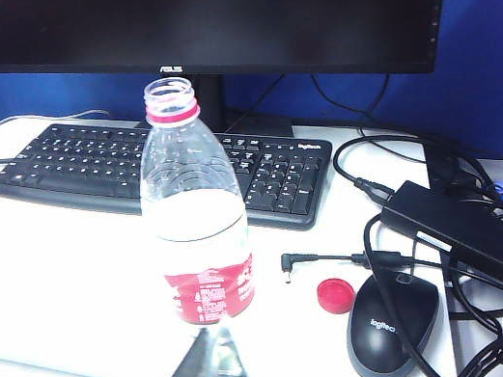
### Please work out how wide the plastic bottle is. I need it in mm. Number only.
66

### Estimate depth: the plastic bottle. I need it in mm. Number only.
285

